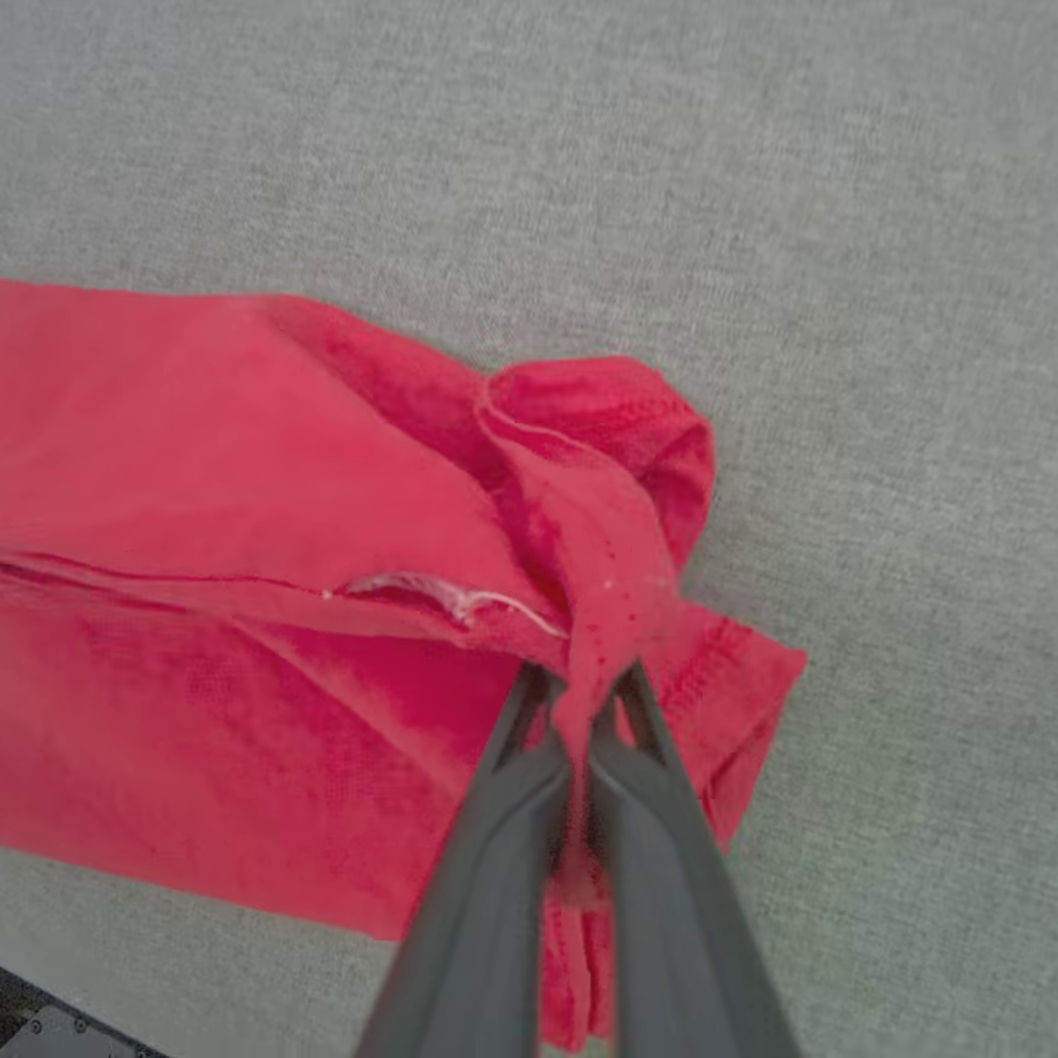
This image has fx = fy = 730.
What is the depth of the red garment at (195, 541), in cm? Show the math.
Physical span ~ 14.3 cm
Edges: (134, 876), (241, 297)
Span in pixels = sqrt((241 - 134)**2 + (876 - 297)**2) = 589 px
Distance = focal length * physical span / span in pixels = 730 * 14.3 / 589 = 17.7 cm
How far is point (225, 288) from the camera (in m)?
0.188
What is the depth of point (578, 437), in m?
0.153
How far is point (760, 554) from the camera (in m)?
0.162
